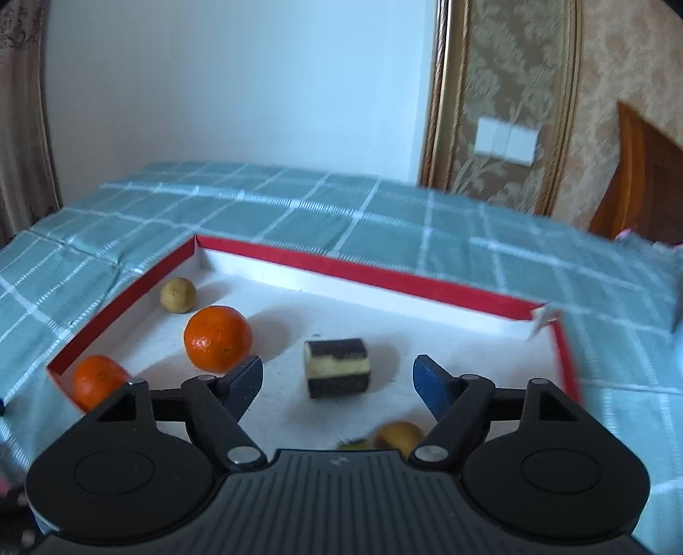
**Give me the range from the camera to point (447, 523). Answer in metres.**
Roughly 0.038 metres.

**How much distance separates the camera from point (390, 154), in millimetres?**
Roughly 779 millimetres.

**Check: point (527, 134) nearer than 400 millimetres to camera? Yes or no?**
No.

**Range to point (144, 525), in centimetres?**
Roughly 3.2 centimetres.

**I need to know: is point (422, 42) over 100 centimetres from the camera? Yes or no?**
No.

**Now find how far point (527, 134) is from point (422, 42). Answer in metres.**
Roughly 0.348 metres.

